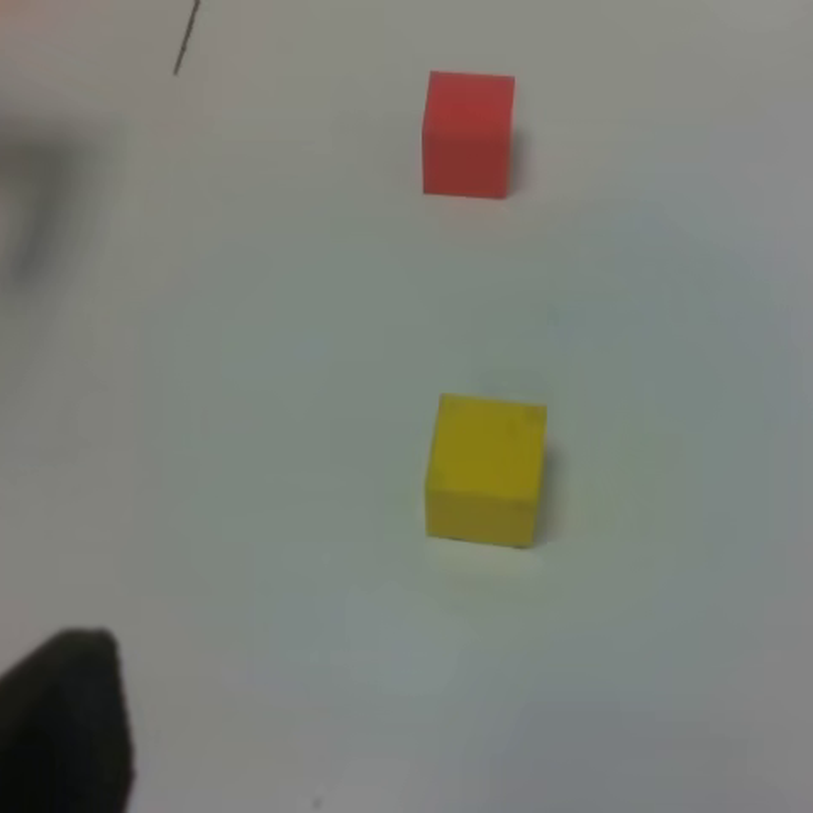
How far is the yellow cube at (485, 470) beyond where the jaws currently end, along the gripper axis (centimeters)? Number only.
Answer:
22.7
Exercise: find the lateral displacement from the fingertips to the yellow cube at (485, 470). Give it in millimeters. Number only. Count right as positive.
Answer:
14
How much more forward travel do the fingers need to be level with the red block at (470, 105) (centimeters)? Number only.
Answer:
39.3
